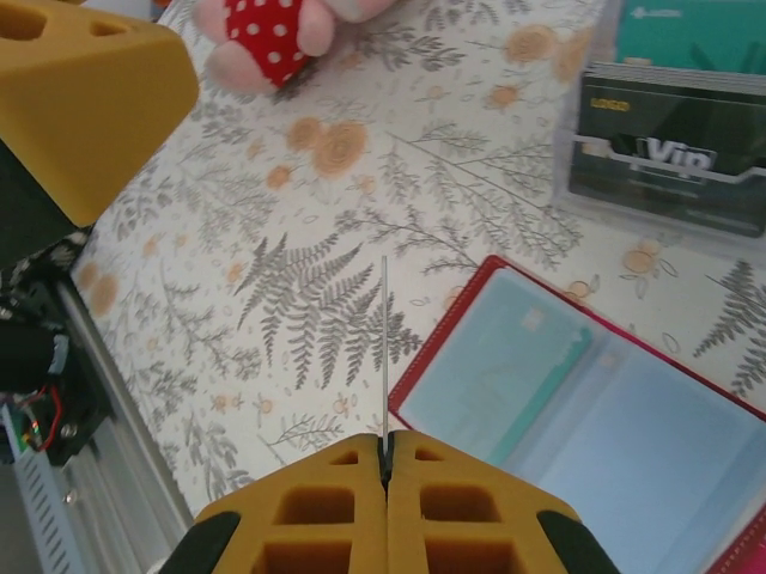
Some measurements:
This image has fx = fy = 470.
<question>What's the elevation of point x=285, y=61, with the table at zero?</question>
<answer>~31 mm</answer>
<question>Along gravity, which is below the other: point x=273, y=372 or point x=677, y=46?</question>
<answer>Point x=273, y=372</answer>
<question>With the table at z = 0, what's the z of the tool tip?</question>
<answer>~153 mm</answer>
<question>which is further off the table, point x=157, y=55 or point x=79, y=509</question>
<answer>Point x=157, y=55</answer>
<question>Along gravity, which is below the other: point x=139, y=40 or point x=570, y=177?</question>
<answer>Point x=570, y=177</answer>
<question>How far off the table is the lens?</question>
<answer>~241 mm</answer>
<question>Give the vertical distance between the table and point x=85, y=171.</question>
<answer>~200 mm</answer>
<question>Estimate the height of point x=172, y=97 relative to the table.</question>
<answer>~193 mm</answer>
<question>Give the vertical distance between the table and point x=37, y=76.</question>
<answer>~215 mm</answer>
